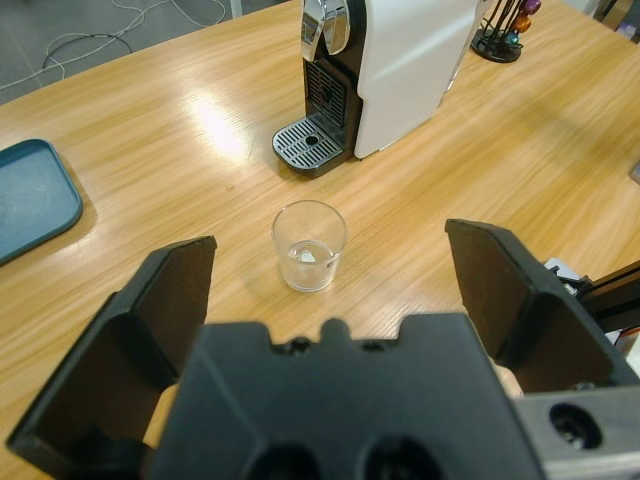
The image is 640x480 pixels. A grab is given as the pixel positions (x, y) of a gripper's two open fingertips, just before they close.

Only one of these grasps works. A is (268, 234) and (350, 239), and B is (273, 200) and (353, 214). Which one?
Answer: A

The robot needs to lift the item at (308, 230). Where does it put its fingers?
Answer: [[265, 240], [352, 246]]

